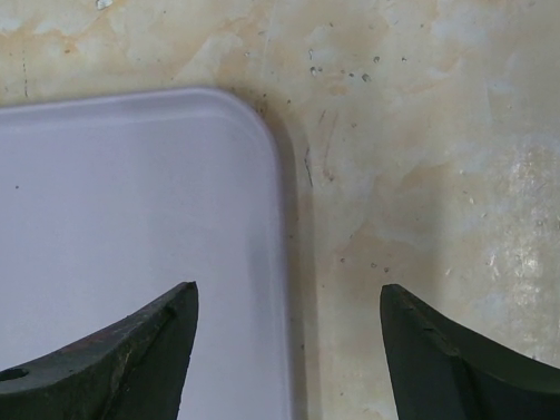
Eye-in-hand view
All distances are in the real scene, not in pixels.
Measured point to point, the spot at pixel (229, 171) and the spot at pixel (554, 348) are 14.6 cm apart.
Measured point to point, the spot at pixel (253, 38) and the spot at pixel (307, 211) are 7.4 cm apart.
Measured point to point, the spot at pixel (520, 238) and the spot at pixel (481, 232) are 1.4 cm apart.
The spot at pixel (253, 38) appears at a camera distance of 18.1 cm.
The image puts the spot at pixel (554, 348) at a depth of 15.7 cm.
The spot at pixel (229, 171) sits 18.6 cm from the camera.
